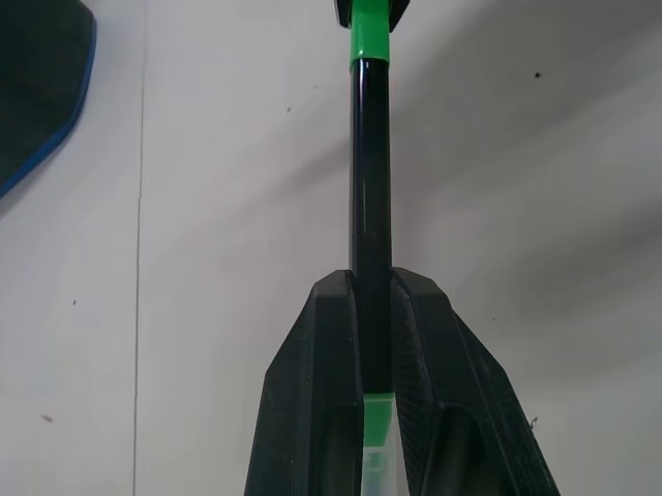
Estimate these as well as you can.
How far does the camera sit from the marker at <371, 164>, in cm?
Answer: 9.8
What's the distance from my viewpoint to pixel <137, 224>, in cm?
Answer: 26.9
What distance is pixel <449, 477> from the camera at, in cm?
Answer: 6.4
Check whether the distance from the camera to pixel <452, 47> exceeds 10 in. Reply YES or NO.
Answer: NO
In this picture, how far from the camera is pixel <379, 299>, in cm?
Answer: 9.0
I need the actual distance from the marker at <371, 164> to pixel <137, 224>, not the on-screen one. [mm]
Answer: 221
